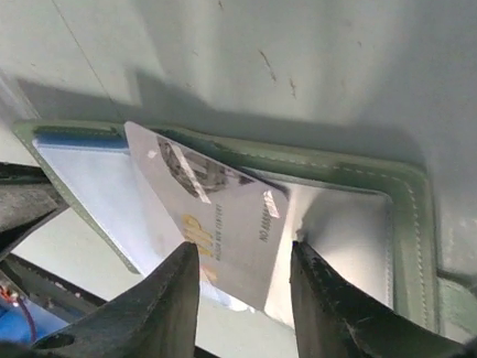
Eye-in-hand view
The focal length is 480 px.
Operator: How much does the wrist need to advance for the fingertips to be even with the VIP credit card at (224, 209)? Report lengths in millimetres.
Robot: 10
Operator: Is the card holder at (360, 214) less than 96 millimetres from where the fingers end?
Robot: Yes
